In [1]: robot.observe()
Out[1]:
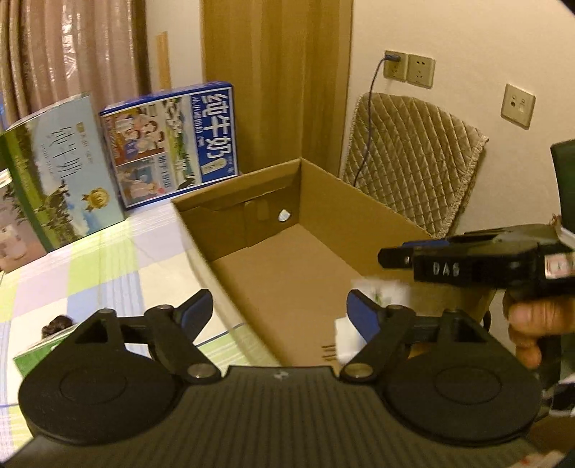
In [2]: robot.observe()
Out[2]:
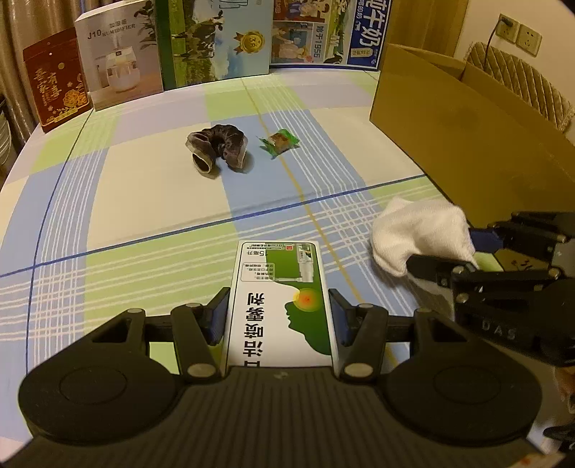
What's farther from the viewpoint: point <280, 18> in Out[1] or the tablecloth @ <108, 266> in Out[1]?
I'd go with point <280, 18> in Out[1].
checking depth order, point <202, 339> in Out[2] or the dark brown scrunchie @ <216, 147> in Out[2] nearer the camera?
That would be point <202, 339> in Out[2].
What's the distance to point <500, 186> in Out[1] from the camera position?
Maybe 0.512 meters.
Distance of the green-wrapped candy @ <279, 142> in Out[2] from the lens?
The green-wrapped candy @ <279, 142> in Out[2] sits about 0.289 meters away.
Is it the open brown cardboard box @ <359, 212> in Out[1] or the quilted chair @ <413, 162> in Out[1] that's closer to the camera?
Looks like the open brown cardboard box.
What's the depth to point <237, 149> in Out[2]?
I'd say 0.253 meters.
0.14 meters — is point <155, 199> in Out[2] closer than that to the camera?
no
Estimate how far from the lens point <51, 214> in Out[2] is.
Estimated at 0.219 meters.
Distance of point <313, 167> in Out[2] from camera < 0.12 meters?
no
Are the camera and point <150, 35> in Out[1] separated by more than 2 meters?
no
